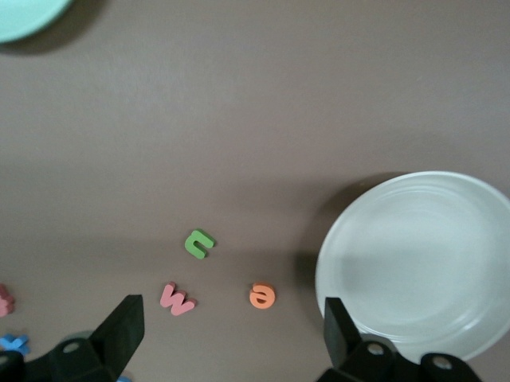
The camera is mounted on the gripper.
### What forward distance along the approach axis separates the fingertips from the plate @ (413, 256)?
134 millimetres

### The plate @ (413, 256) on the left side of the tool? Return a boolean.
False

